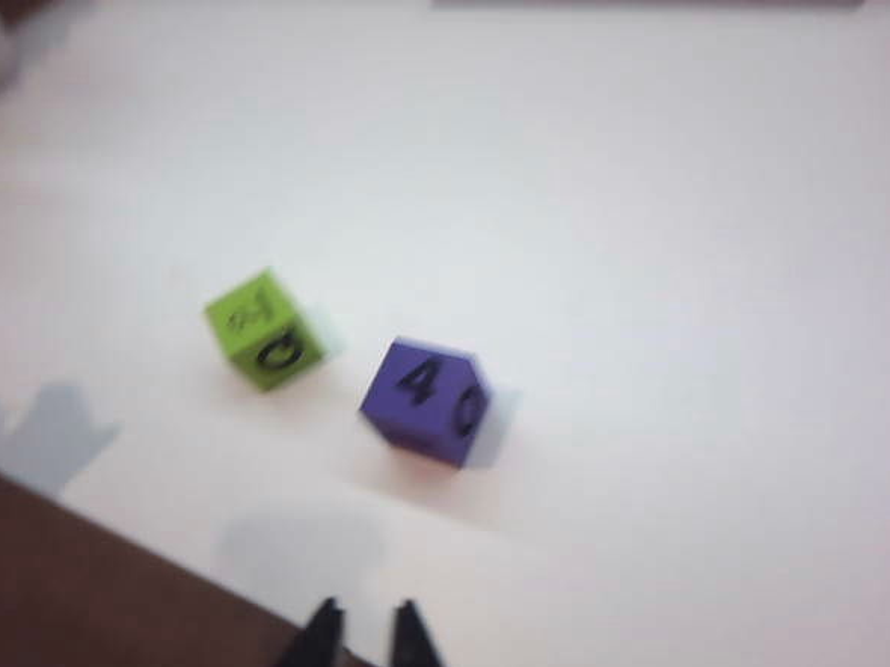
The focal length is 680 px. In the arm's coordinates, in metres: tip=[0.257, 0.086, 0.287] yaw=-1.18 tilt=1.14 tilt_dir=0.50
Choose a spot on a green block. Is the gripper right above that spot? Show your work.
Green block: pixel (261, 331)
Where the gripper would land: below the picture
Gap right in the picture ≈ -0.158 m
Gap up in the picture ≈ 0.221 m
Picture right, in the arm's axes = (cos(yaw), sin(yaw)) = (cos(-1.18), sin(-1.18)) = (0.381, -0.925)
Picture up, in the arm's axes = (-sin(yaw), cos(yaw)) = (0.925, 0.381)
Move = gap right · picture right + gap up · picture up = -0.158 · (0.381, -0.925) + 0.221 · (0.925, 0.381) = (0.144, 0.230) m
New position = tip + move = (0.257, 0.086) + (0.144, 0.230) = (0.401, 0.316) m
Distance to move = √(0.144² + 0.230²) = 0.271 m
Lined up (within 0.02 m)? 0.271 ≥ 0.02, so no
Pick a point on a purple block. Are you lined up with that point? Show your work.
Purple block: pixel (424, 400)
Where the gripper would land: below the picture
Gap right in the picture ≈ -0.053 m
Gap up in the picture ≈ 0.158 m
Picture right, in the arm's axes = (cos(yaw), sin(yaw)) = (cos(-1.18), sin(-1.18)) = (0.381, -0.925)
Picture up, in the arm's axes = (-sin(yaw), cos(yaw)) = (0.925, 0.381)
Move = gap right · picture right + gap up · picture up = -0.053 · (0.381, -0.925) + 0.158 · (0.925, 0.381) = (0.126, 0.109) m
New position = tip + move = (0.257, 0.086) + (0.126, 0.109) = (0.383, 0.195) m
Distance to move = √(0.126² + 0.109²) = 0.167 m
Lined up (within 0.02 m)? 0.167 ≥ 0.02, so no
